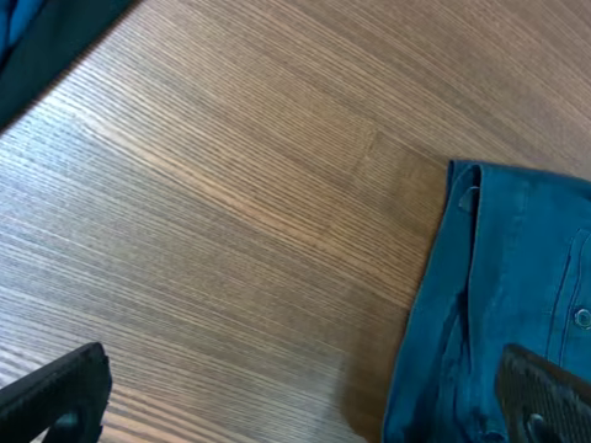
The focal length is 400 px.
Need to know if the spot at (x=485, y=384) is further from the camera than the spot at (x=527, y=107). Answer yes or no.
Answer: No.
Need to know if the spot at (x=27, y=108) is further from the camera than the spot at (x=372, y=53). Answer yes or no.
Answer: No.
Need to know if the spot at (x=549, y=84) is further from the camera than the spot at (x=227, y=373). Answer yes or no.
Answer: Yes.
